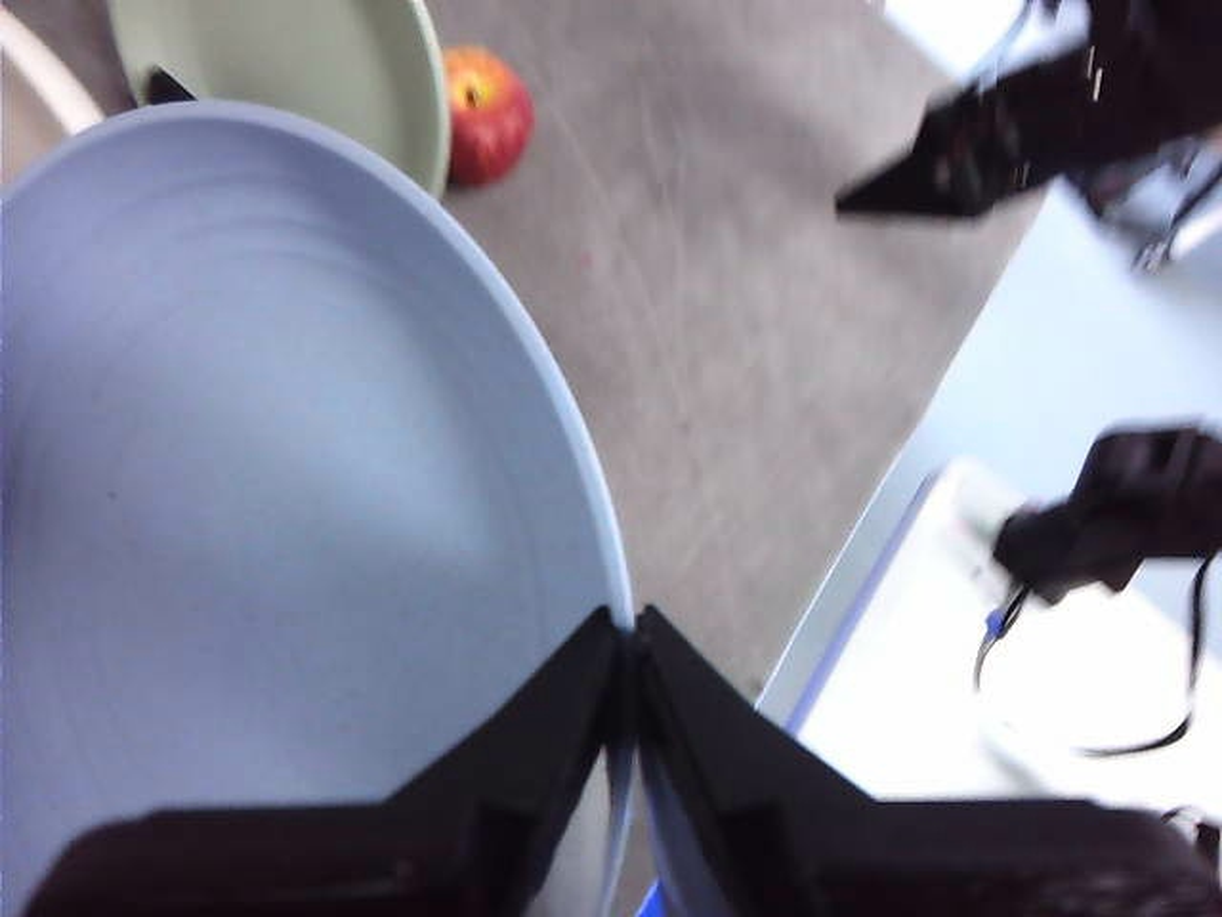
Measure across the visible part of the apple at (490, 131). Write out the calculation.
Actual size ≈ 7.7 cm
Edge pixels: (487, 51), (493, 180)
Size in the image = √((493 - 487)² + (180 - 51)²) = 129 px
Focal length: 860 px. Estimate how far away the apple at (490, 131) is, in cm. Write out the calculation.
Distance from the camera = focal length · actual size / size in the image = 860 · 7.7 / 129 = 51.3 cm
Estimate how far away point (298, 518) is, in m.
0.171
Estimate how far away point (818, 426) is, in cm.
59.3
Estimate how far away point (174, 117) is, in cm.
15.1
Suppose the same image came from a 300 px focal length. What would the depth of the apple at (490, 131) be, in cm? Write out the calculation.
Distance from the camera = focal length · actual size / size in the image = 300 · 7.7 / 129 = 17.9 cm
